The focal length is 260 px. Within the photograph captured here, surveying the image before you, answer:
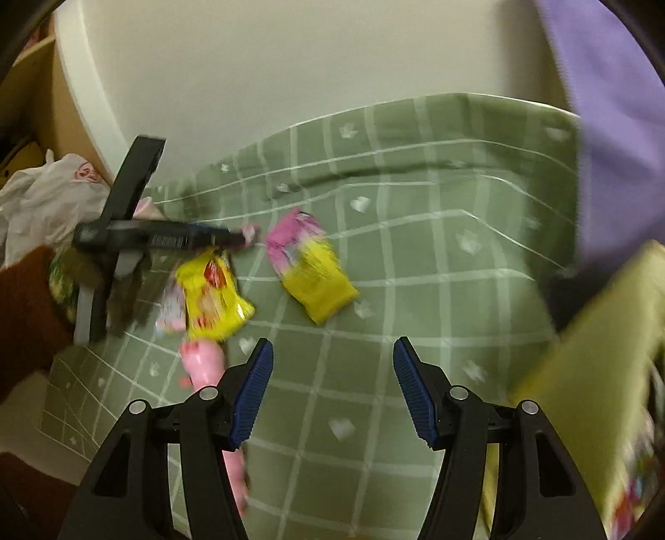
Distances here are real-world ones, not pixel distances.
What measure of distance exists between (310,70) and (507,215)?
241 millimetres

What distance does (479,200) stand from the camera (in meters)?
0.181

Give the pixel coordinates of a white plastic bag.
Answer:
[46,200]

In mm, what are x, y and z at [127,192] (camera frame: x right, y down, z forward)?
(-167, -71, 152)

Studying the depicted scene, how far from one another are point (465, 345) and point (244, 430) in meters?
0.162

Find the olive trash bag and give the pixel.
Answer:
(590, 374)

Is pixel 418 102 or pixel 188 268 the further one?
pixel 188 268

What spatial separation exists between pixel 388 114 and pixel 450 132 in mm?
55

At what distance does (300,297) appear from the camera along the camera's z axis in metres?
0.215

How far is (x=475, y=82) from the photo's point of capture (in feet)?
0.543

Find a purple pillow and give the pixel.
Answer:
[611, 125]

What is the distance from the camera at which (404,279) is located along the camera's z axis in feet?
0.669

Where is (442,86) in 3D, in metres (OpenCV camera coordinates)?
(0.108, -0.189, 0.182)

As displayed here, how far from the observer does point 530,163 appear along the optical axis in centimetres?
15.6

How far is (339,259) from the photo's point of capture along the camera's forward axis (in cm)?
24.4

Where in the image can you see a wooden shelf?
(38, 96)

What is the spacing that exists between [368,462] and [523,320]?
0.147 metres

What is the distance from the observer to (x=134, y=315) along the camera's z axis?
25.4cm

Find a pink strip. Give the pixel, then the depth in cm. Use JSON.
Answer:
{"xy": [208, 366], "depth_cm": 17.2}

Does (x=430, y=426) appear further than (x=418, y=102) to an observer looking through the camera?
No

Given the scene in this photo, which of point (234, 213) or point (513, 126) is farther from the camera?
point (234, 213)

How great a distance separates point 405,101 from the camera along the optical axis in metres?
0.169

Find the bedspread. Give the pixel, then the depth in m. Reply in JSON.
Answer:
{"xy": [416, 258], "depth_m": 0.197}
